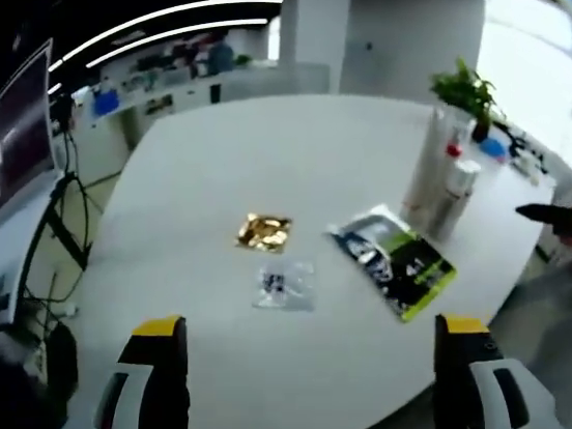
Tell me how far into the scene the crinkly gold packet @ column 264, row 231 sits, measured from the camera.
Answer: about 29.1 centimeters
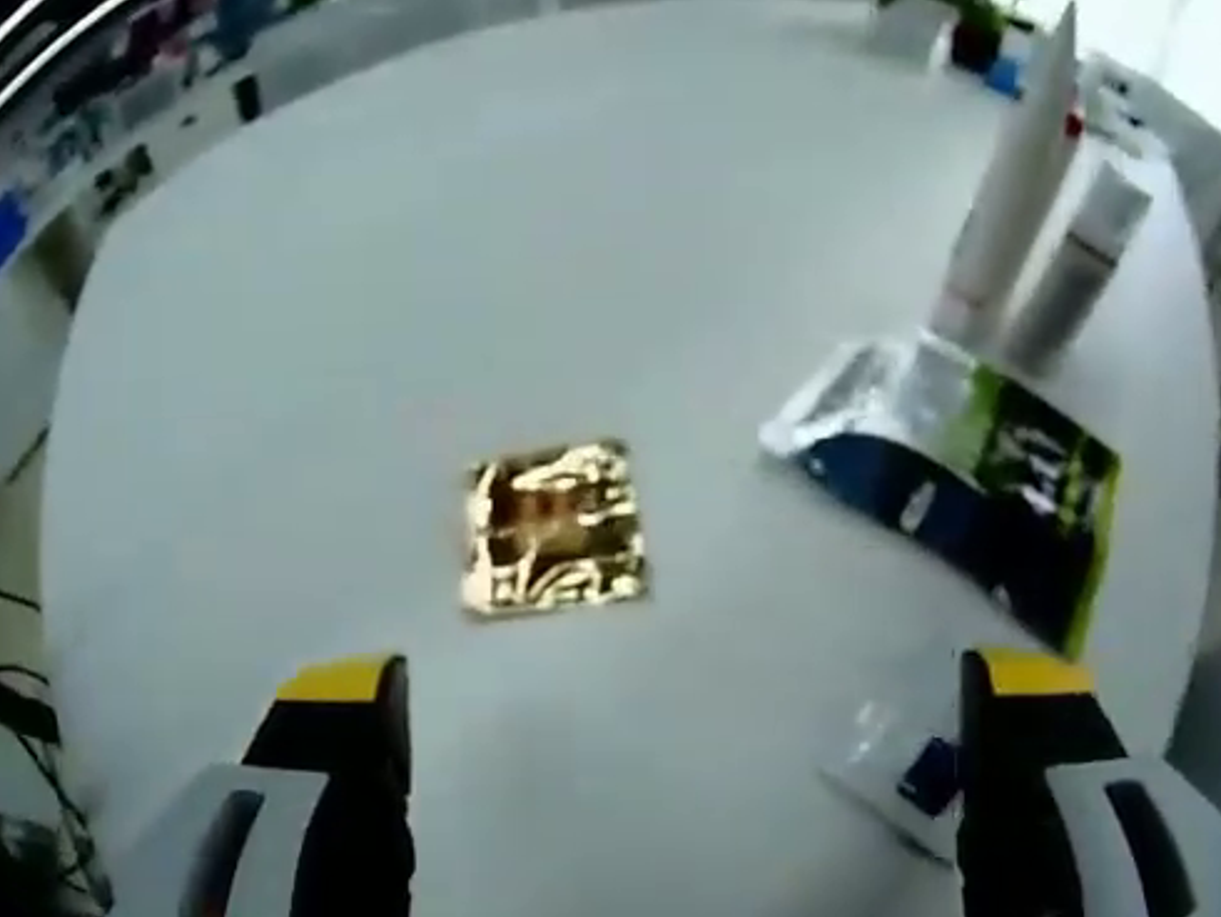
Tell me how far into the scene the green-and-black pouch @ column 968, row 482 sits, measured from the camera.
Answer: about 18.7 centimeters
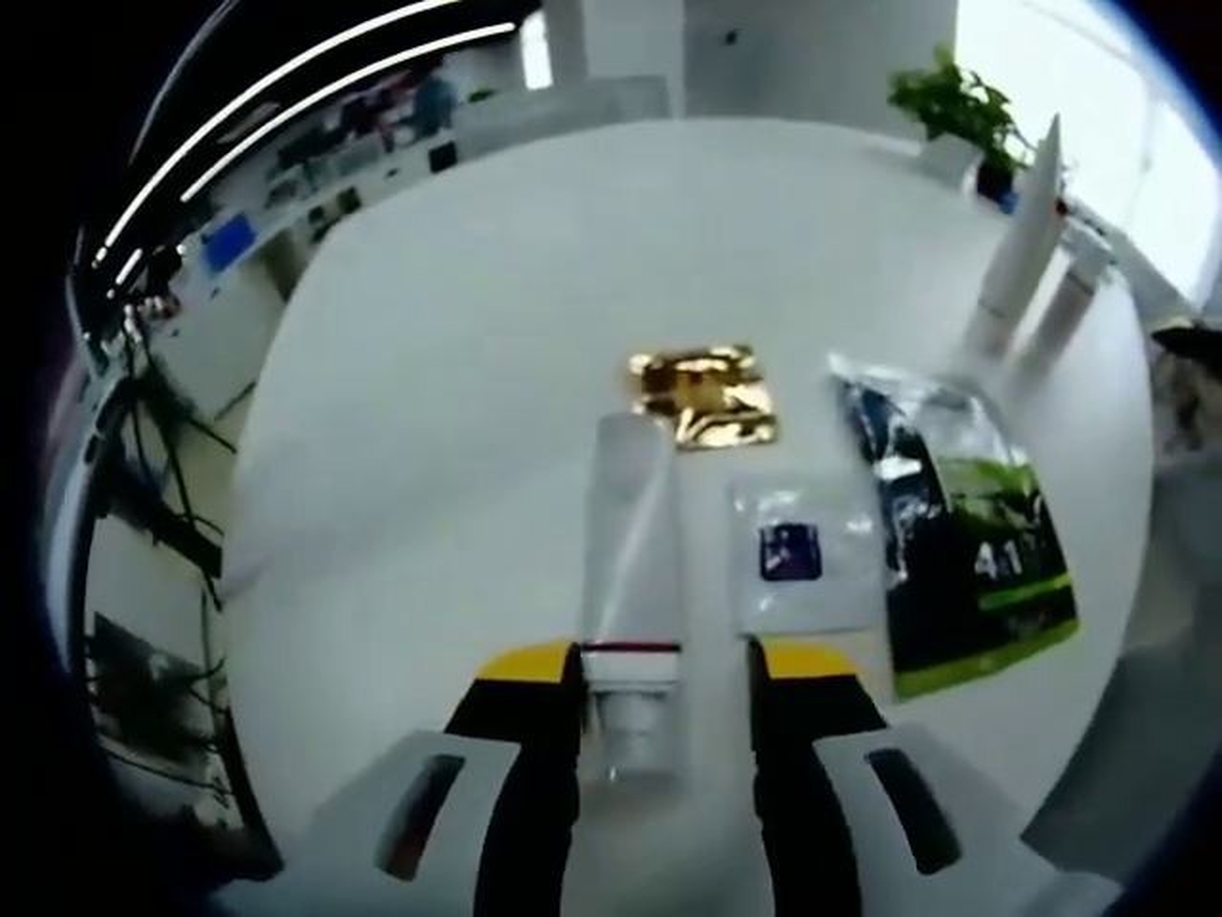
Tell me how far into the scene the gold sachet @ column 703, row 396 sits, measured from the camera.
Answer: about 18.3 centimeters
